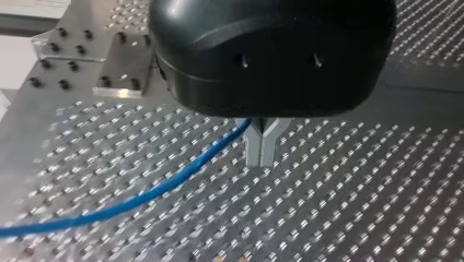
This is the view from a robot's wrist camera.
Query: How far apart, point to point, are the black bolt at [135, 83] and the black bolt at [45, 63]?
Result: Just about 4.1 inches.
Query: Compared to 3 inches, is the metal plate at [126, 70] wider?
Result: No
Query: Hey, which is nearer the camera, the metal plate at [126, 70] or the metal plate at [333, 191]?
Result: It looks like the metal plate at [333, 191] is nearer.
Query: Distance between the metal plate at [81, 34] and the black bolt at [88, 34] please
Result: Roughly 0.4 inches.
